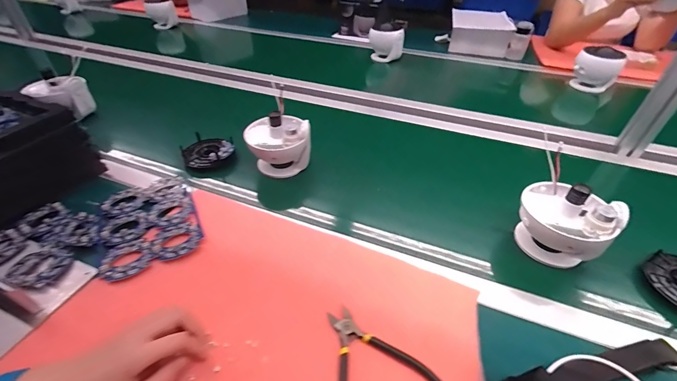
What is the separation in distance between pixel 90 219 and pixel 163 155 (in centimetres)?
71.5

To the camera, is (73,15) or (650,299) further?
(73,15)

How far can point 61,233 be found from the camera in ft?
1.485

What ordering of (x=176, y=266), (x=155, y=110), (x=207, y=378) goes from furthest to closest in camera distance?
(x=155, y=110) → (x=176, y=266) → (x=207, y=378)

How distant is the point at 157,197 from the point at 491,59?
1141 mm

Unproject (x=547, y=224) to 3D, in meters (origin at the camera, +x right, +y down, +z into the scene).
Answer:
(0.285, 0.047, 0.427)

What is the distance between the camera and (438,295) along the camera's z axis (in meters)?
0.409

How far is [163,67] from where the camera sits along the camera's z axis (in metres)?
1.036

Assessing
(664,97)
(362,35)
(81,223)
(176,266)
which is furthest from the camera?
(362,35)

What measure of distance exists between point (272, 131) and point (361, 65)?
1.005 metres

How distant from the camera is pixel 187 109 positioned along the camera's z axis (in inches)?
40.96

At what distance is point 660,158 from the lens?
0.683 metres

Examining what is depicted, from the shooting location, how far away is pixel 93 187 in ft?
1.847

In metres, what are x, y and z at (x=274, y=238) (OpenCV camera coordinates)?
(-0.094, 0.070, 0.459)

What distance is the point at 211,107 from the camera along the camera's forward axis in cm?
105.2

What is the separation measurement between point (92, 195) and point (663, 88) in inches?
42.02

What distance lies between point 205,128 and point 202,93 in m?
0.199

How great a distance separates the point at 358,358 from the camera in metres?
0.341

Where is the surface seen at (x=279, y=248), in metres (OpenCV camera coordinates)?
(-0.085, 0.083, 0.449)

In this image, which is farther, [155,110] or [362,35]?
[362,35]

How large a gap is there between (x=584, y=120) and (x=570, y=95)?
9.7 centimetres

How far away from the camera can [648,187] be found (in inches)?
29.63

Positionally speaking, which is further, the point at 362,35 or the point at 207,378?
the point at 362,35
